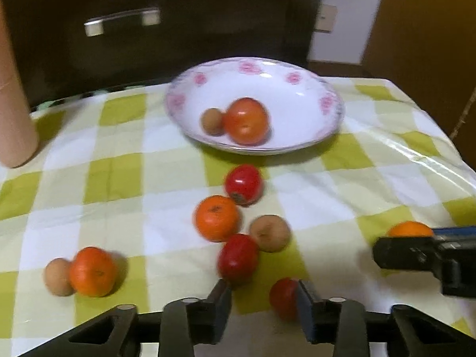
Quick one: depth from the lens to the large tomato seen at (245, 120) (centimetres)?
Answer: Roughly 25.5 centimetres from the viewpoint.
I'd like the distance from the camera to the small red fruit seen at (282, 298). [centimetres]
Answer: 18.0 centimetres from the camera.
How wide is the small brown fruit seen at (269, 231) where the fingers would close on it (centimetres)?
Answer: About 2.5 centimetres.
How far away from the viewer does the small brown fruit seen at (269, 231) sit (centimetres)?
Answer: About 20.4 centimetres.
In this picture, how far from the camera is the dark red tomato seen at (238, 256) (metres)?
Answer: Its depth is about 0.190 metres.
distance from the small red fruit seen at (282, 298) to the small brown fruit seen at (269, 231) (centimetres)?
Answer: ~4.9 centimetres
